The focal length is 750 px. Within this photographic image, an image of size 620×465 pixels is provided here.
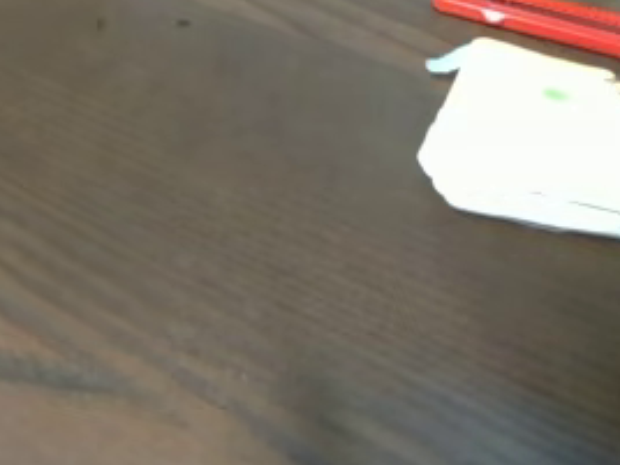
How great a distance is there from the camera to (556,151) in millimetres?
274

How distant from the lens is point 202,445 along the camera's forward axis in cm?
22.6

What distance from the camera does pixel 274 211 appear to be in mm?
278

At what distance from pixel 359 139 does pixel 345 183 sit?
25mm

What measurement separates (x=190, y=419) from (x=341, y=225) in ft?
0.287

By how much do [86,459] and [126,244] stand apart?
0.249 ft

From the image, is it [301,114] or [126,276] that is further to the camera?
[301,114]

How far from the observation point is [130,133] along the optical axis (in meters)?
0.299

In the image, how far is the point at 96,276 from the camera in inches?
10.21

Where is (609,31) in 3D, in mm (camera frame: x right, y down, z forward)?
(137, -92, 334)

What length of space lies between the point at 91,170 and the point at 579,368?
0.617 feet

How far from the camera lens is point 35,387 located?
0.235 metres

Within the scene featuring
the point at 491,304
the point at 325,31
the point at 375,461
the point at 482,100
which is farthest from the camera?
the point at 325,31

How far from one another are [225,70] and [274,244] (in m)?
0.096

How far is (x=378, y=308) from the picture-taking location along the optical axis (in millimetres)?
255

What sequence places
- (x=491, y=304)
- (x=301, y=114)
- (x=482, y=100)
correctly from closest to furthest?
1. (x=491, y=304)
2. (x=482, y=100)
3. (x=301, y=114)

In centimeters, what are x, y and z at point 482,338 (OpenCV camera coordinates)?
(5.6, 3.4, 25.0)

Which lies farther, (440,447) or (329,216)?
(329,216)

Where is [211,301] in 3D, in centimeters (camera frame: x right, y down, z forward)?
(-3.3, 2.3, 25.5)

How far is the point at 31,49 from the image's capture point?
327 millimetres

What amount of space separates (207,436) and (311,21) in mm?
200

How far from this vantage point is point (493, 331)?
0.251 meters

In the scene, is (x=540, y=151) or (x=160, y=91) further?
(x=160, y=91)
